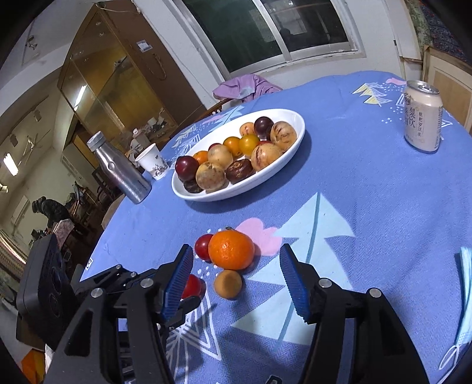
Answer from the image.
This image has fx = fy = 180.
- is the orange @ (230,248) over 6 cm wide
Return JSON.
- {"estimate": false}
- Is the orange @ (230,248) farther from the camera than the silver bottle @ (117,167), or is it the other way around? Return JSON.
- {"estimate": "silver bottle"}
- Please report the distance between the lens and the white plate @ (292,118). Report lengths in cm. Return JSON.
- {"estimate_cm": 28.6}
